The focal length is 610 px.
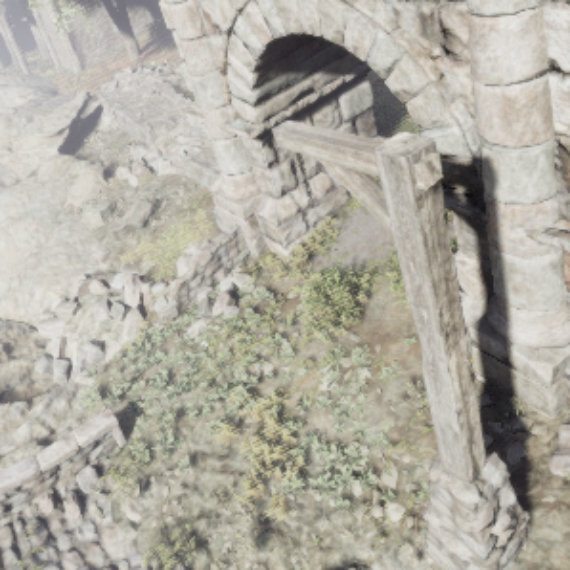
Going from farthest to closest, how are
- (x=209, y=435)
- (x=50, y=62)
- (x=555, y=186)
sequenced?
(x=50, y=62) > (x=209, y=435) > (x=555, y=186)

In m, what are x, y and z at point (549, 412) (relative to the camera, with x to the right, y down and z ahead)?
(2.78, 1.28, 7.79)

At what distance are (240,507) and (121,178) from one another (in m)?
10.7

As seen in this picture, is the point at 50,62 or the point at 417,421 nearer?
the point at 417,421

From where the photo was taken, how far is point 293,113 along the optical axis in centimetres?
1018

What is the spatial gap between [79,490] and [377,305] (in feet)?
18.2

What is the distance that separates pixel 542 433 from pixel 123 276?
835cm

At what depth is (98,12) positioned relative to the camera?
30.2 m

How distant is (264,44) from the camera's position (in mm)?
8353

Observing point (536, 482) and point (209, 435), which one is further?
point (209, 435)

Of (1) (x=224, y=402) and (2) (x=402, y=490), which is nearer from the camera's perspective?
(2) (x=402, y=490)

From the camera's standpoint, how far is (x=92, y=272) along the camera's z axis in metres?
14.2

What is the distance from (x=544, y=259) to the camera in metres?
6.82

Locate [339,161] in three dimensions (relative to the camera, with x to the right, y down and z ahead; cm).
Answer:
(41, -101, 498)

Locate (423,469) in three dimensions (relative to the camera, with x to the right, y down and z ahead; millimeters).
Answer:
(1502, 2054, 8134)

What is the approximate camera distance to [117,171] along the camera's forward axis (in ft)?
55.6

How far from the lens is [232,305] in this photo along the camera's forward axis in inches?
440

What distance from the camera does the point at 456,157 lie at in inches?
278

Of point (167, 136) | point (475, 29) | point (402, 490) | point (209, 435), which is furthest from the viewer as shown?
point (167, 136)

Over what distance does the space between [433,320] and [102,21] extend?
102 feet

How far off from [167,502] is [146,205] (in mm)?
7199

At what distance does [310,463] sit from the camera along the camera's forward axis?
8893mm

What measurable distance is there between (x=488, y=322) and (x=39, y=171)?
15.5m
